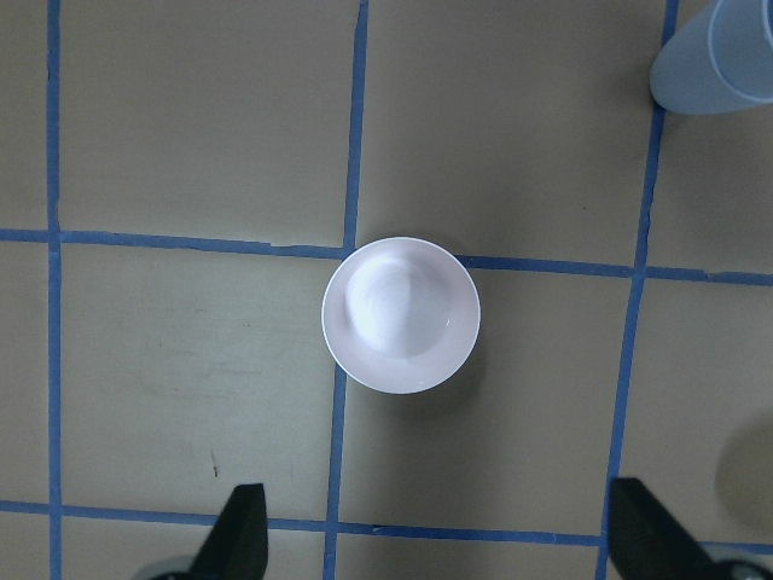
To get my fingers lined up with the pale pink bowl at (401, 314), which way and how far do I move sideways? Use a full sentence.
Measured sideways from the fingers, the position of the pale pink bowl is 0.5 cm left.
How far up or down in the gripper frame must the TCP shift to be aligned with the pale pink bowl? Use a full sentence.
Seen from the wrist camera, the pale pink bowl sits off the gripper axis vertically, at 0.4 cm up.
